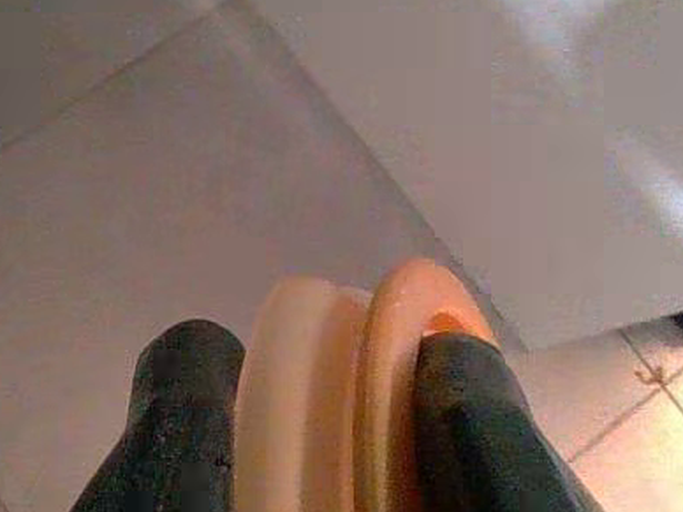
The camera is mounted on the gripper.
nearer the camera? the surface at (484, 416) or the surface at (386, 201)
the surface at (484, 416)
For this image, determine the depth of the surface at (590, 21). Give it in metres.
0.40 m
I need to know which of the surface at (595, 39) and the surface at (296, 291) is farther from the camera.
the surface at (595, 39)
what depth is the surface at (208, 30) at
Give it in metres.
0.79 m
What distance separates the surface at (618, 175) from the camera? Give it in metres.
0.46 m
Determine the distance from the surface at (208, 30) to the surface at (590, 21). Give it in metres.
0.49 m
